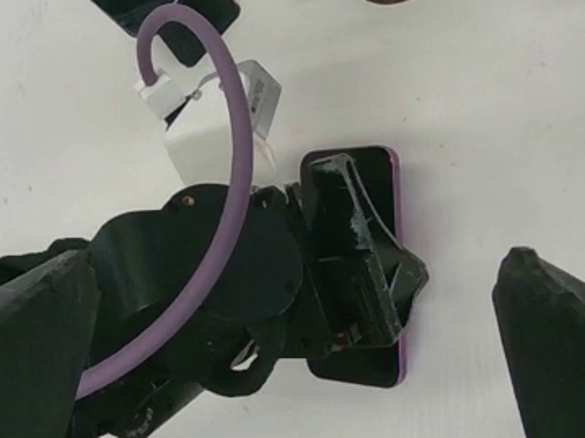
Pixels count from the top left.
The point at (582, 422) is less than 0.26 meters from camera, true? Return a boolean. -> true
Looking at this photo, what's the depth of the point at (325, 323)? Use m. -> Approximately 0.358 meters.
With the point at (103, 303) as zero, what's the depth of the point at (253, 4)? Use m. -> Roughly 0.340 meters.
